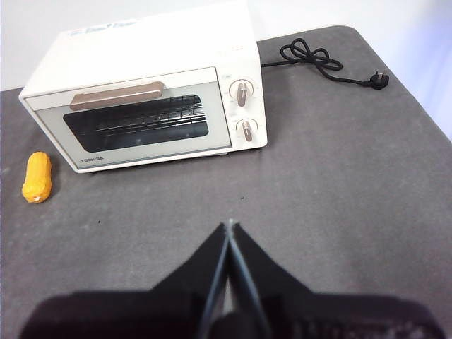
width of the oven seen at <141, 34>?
0.357m

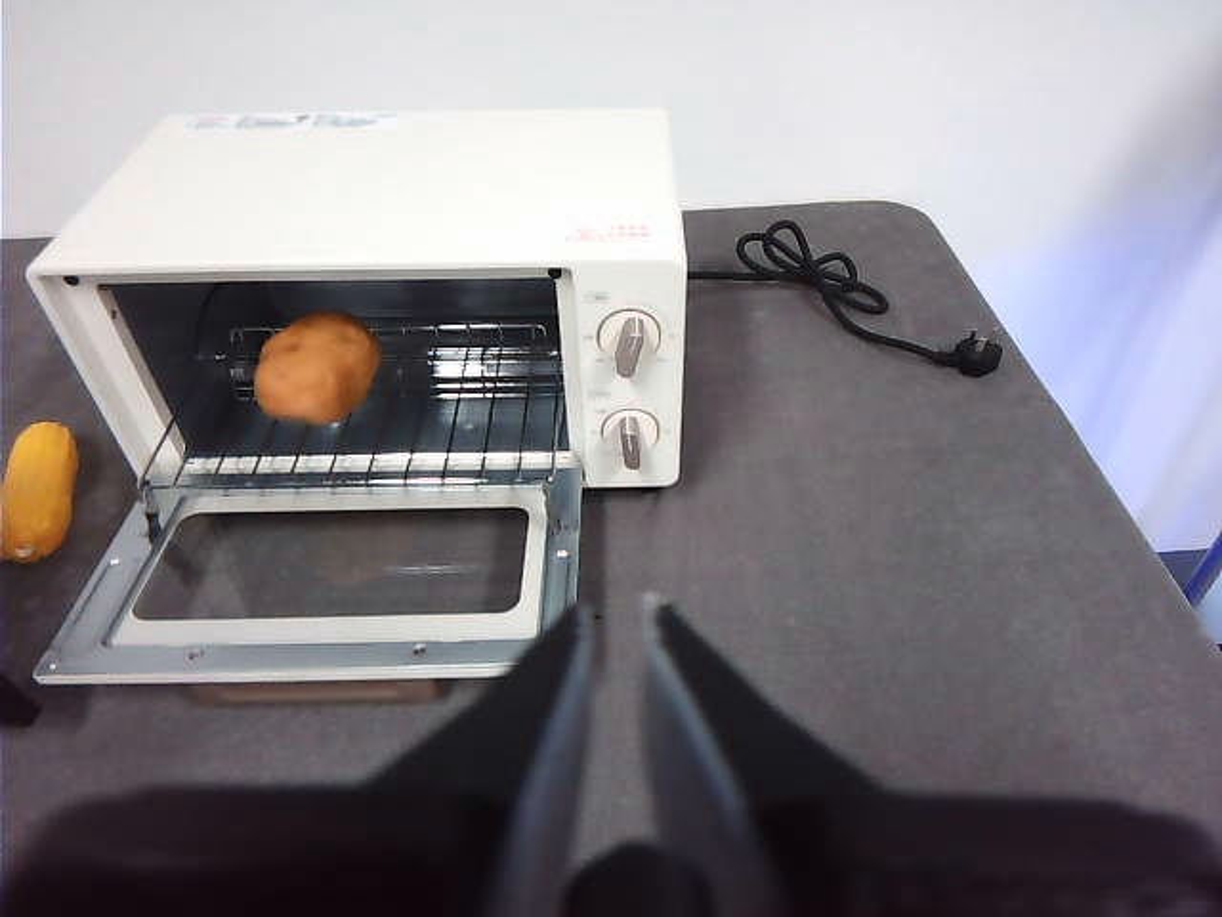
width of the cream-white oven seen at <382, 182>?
0.356m

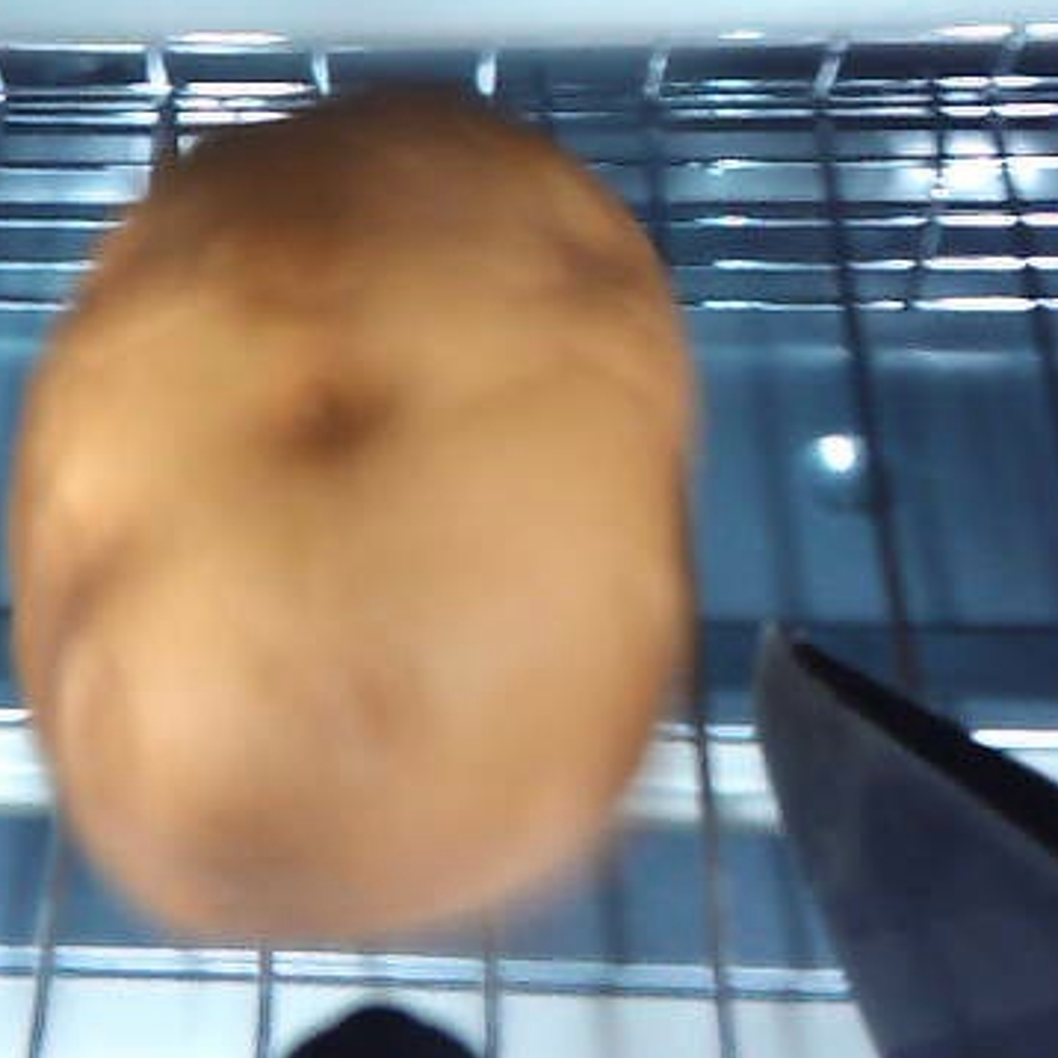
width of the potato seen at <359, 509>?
0.060m

